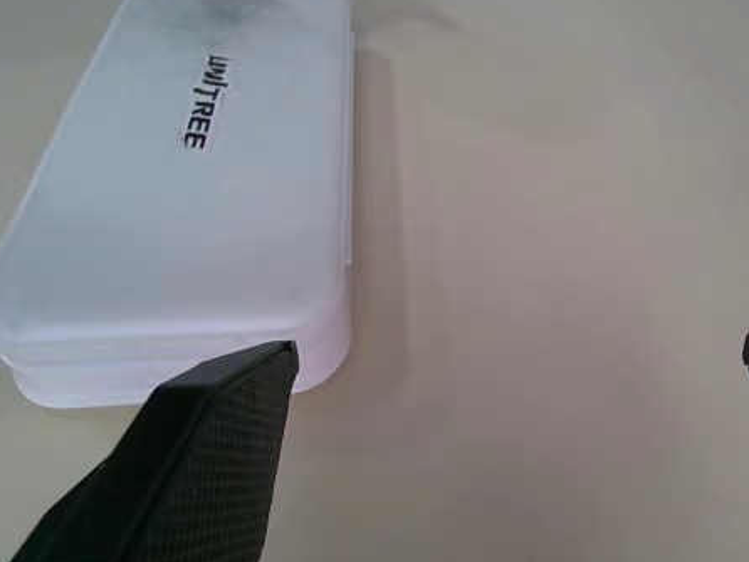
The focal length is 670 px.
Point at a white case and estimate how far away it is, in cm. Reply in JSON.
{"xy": [175, 237], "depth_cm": 16.2}
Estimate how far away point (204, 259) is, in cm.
15.9
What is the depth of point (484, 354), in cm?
19.1
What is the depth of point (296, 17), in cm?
23.2
